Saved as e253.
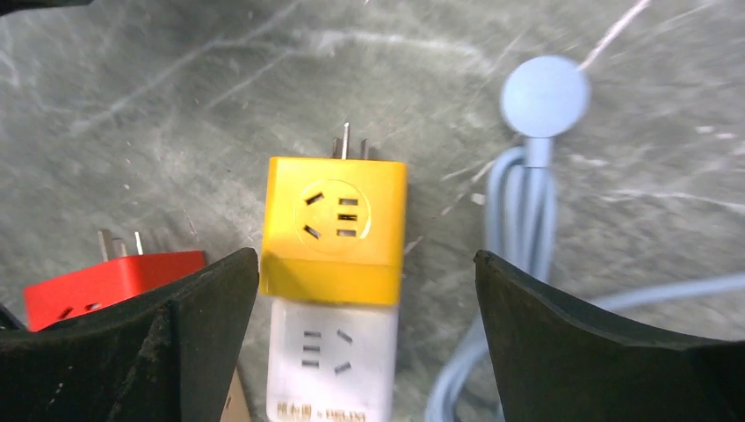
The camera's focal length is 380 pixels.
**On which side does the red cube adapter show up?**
left

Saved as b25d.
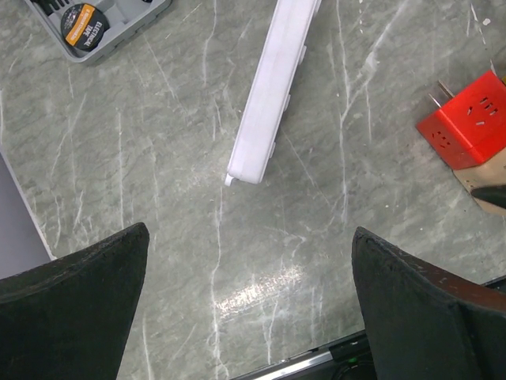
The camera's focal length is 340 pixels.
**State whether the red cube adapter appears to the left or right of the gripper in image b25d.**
right

